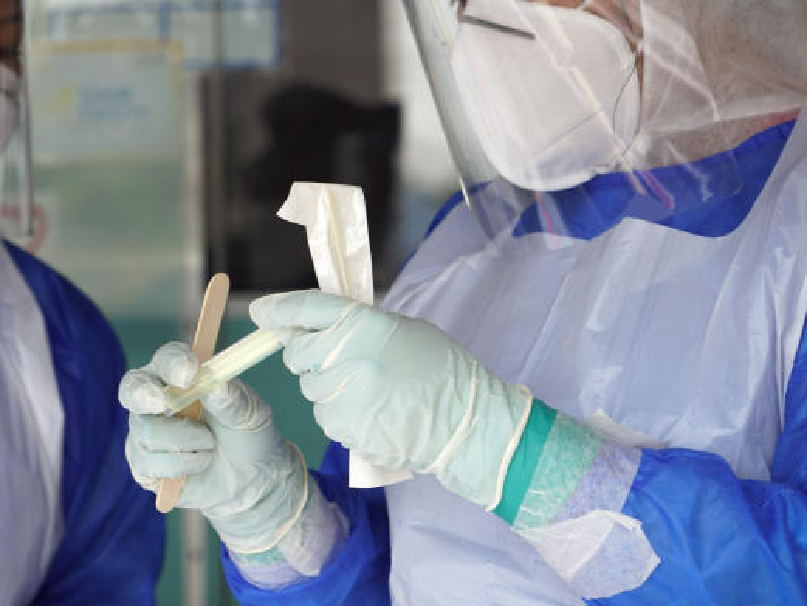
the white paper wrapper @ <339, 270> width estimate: 0.03 m
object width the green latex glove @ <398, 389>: 0.08 m
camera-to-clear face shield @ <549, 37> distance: 1.35 m
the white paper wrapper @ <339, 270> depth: 1.29 m
